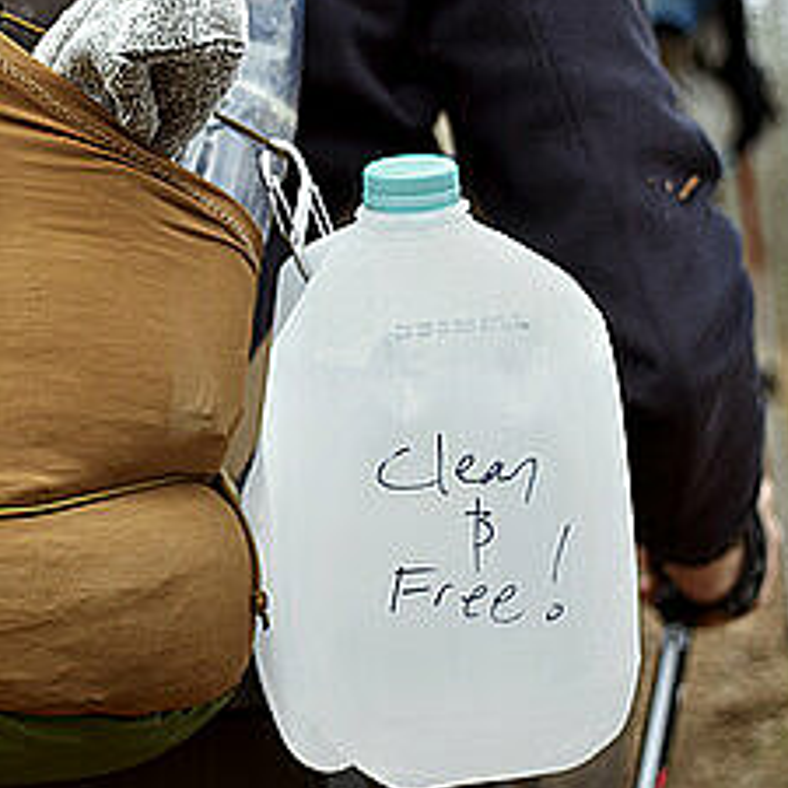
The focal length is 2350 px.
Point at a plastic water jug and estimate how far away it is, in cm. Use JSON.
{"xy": [443, 499], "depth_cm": 100.7}
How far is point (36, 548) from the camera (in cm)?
87.8
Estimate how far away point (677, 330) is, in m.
1.061
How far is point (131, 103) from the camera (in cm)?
90.1
